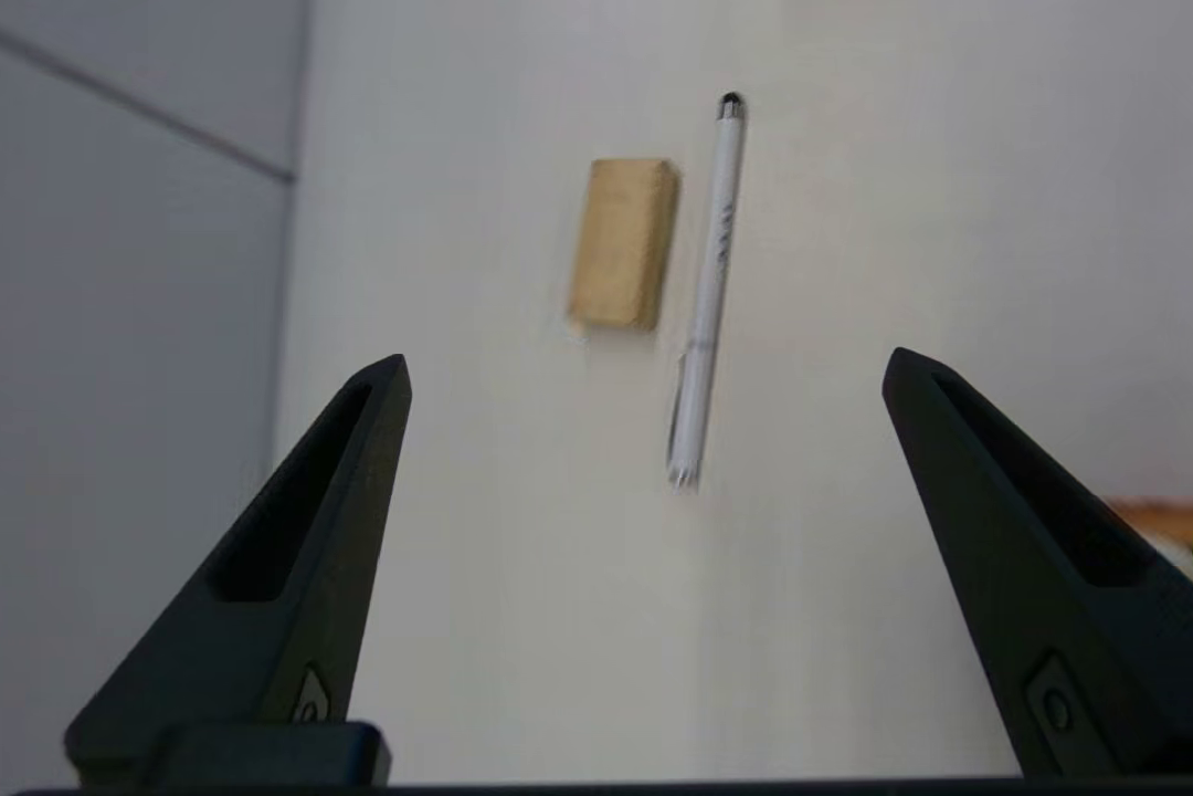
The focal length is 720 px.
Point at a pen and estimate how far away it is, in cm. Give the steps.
Location: (706, 289)
Edge pixels: (680, 487), (734, 93)
Span in the image = sqrt((734 - 680)^2 + (487 - 93)^2) = 398 px
Real span: about 14.9 cm
Depth = focal length * real span / span in the image = 720 * 14.9 / 398 = 27.0 cm
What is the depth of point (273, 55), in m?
0.344
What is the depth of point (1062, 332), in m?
0.215
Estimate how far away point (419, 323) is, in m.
0.321
